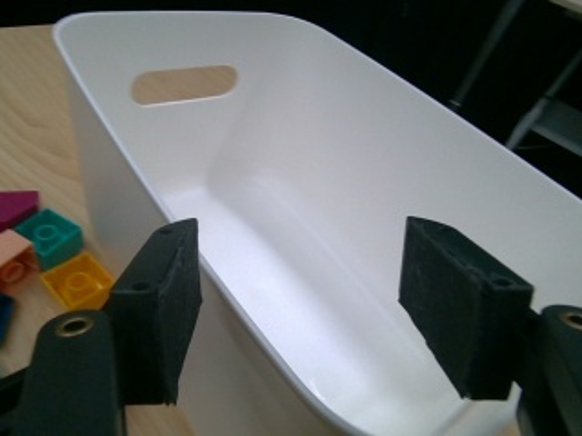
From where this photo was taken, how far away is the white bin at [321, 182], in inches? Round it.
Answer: Roughly 13 inches.
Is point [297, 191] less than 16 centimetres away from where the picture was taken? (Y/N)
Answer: N
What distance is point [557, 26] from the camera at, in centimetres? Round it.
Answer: It's 170 centimetres away.
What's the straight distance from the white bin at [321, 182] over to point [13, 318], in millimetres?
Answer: Around 240 millimetres.
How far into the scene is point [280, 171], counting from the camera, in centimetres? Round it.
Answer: About 36 centimetres from the camera.
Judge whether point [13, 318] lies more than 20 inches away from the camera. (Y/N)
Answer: N
